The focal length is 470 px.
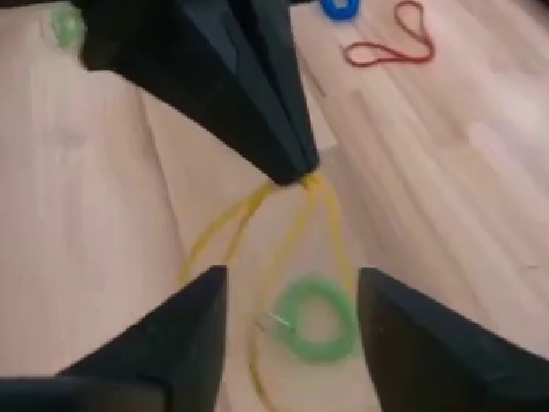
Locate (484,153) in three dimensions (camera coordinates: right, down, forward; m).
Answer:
(0.157, -0.040, 0.356)

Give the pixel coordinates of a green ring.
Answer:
(313, 314)

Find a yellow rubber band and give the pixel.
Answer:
(283,254)

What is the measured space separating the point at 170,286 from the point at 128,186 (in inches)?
3.56

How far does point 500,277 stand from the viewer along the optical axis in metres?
0.30

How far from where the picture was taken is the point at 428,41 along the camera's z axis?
42.8cm

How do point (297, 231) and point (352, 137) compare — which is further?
point (352, 137)

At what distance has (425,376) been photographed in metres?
0.07

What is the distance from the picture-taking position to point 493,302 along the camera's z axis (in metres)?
0.29

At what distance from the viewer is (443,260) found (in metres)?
0.31

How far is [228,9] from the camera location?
0.14 meters

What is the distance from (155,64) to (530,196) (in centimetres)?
28.8

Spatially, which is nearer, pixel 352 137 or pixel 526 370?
pixel 526 370

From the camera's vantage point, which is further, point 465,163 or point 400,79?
point 400,79

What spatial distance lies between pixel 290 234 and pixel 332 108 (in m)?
0.12

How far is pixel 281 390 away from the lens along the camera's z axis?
0.26 metres

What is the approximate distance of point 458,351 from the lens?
6.7 centimetres

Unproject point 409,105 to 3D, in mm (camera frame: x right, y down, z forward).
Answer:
(110, -82, 385)

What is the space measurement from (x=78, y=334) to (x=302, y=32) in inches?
12.71
